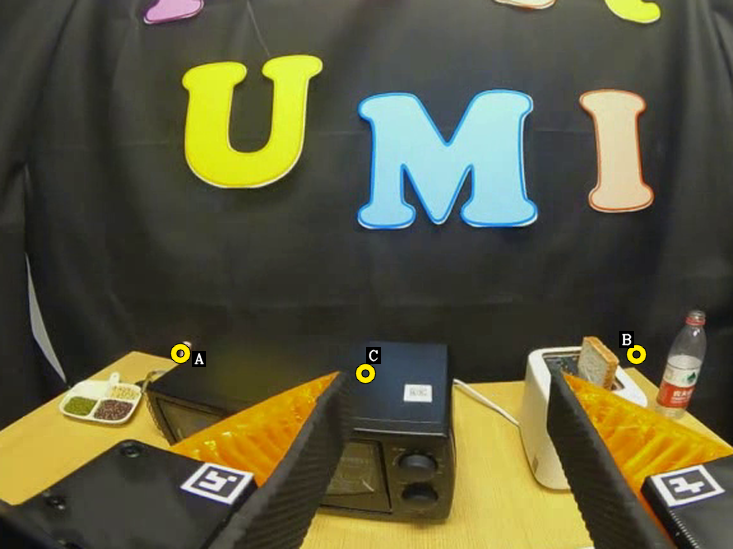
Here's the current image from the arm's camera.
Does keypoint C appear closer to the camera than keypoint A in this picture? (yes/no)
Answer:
yes
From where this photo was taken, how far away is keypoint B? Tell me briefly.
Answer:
Depth: 83.3 centimeters.
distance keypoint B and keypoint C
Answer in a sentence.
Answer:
That's roughly 72.8 centimeters.
